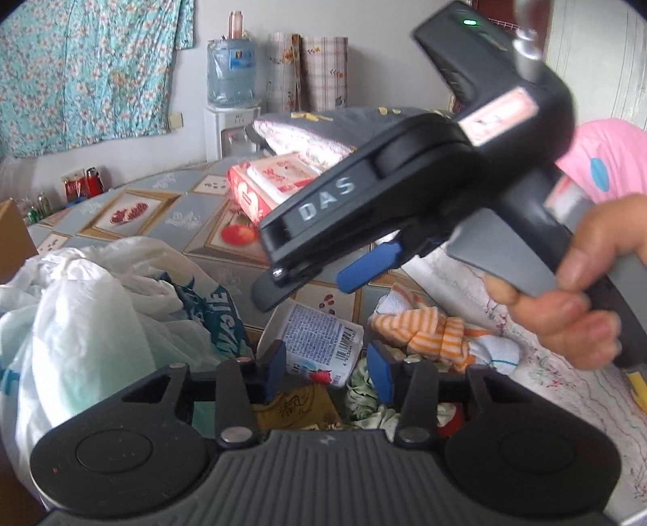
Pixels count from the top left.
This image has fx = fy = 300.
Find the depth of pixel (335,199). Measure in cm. Roughly 9.5 cm
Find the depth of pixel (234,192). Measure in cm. Roughly 38.5 cm
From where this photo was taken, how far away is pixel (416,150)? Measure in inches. Roughly 3.2 in
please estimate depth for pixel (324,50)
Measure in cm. Roughly 137.2 cm
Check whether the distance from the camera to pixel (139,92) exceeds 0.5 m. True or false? True
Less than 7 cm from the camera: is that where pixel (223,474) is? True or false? True
